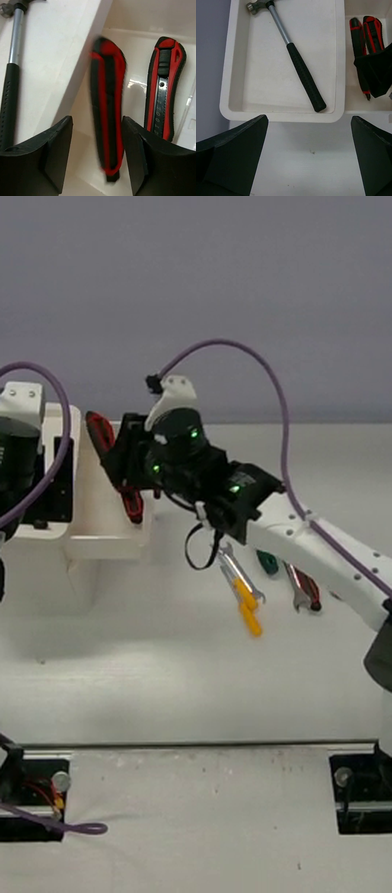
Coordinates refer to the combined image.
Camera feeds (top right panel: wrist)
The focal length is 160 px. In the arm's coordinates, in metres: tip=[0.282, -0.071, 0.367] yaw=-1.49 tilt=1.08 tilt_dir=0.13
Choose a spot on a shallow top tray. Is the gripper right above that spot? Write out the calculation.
Shallow top tray: at (225, 81)
Spot straight below the gripper: (316, 124)
Gap right in the picture ≈ -0.144 m
Gap up in the picture ≈ 0.064 m
Picture right, in the arm's axes = (cos(yaw), sin(yaw)) = (cos(-1.49), sin(-1.49)) = (0.081, -0.997)
Picture up, in the arm's axes = (-sin(yaw), cos(yaw)) = (0.997, 0.081)
Move = gap right × picture right + gap up × picture up = -0.144 × (0.081, -0.997) + 0.064 × (0.997, 0.081) = (0.052, 0.149) m
Goal = tip + move = (0.282, -0.071) + (0.052, 0.149) = (0.334, 0.078) m
Distance to move = √(0.052² + 0.149²) = 0.158 m
Lined up (within 0.02 m)? 0.158 ≥ 0.02, so no
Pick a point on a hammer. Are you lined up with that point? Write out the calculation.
Hammer: at (302, 77)
Spot straight below the gripper: (316, 124)
Gap right in the picture ≈ -0.024 m
Gap up in the picture ≈ 0.075 m
Picture right, in the arm's axes = (cos(yaw), sin(yaw)) = (cos(-1.49), sin(-1.49)) = (0.081, -0.997)
Picture up, in the arm's axes = (-sin(yaw), cos(yaw)) = (0.997, 0.081)
Move = gap right × picture right + gap up × picture up = -0.024 × (0.081, -0.997) + 0.075 × (0.997, 0.081) = (0.073, 0.030) m
Goal = tip + move = (0.282, -0.071) + (0.073, 0.030) = (0.355, -0.041) m
Distance to move = √(0.073² + 0.030²) = 0.079 m
Lined up (within 0.02 m)? 0.079 ≥ 0.02, so no
